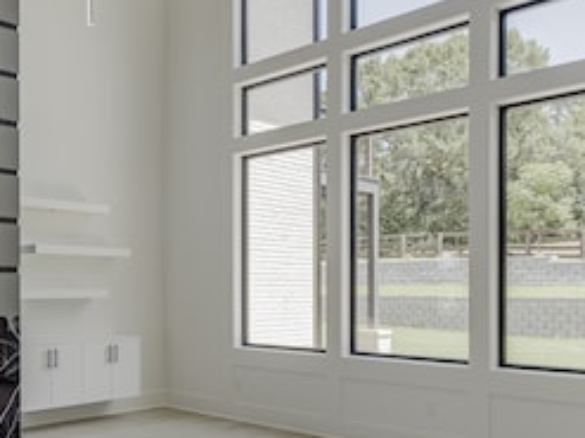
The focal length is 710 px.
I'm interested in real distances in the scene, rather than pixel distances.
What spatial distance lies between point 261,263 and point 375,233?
1309 mm

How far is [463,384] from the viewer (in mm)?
5586

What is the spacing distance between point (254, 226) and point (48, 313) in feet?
7.34

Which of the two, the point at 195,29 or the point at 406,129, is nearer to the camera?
the point at 406,129

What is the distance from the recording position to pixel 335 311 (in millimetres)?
6415

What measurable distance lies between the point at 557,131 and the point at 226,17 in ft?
11.4

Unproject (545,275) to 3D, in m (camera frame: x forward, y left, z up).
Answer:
(5.47, -1.74, -0.43)

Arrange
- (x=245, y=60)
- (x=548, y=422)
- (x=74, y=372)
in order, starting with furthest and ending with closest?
1. (x=245, y=60)
2. (x=74, y=372)
3. (x=548, y=422)

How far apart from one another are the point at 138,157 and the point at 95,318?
1796 millimetres

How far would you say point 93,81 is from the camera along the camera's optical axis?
280 inches

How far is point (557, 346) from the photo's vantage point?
210 inches

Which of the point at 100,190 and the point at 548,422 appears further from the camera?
the point at 100,190

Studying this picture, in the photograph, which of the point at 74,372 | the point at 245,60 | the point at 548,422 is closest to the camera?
the point at 548,422

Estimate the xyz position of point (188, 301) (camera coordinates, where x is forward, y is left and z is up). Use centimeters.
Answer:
(747, 113, -89)

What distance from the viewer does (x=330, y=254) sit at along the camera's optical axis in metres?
6.55

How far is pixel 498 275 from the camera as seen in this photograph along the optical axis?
18.5ft

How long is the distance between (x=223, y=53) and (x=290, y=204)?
173 centimetres

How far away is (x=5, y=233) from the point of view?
19.2ft

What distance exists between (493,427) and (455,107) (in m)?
2.40

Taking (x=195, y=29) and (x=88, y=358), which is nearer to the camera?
(x=88, y=358)

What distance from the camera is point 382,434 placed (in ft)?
19.5

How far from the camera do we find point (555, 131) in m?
5.53

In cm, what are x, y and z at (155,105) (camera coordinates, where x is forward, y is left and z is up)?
(778, 153, 123)
